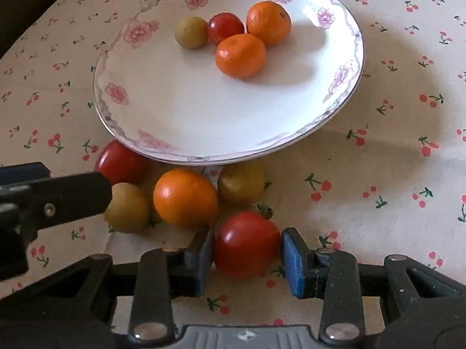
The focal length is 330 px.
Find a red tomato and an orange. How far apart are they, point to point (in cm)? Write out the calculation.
Red tomato: pixel (246, 245), depth ≈ 14.6 cm
Orange: pixel (185, 199), depth ≈ 16.2 cm
Offset in the image plane ≈ 3.6 cm
Depth offset = 16.2 - 14.6 = 1.6 cm
Straight-line distance = √(offset in the image plane² + depth offset²) = √(3.6² + 1.6²) = 3.9 cm
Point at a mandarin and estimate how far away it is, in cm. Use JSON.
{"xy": [241, 55], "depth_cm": 20.7}
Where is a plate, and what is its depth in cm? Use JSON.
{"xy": [163, 98], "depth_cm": 22.5}
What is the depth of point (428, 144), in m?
0.186
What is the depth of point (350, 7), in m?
0.260
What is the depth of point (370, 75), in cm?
22.0
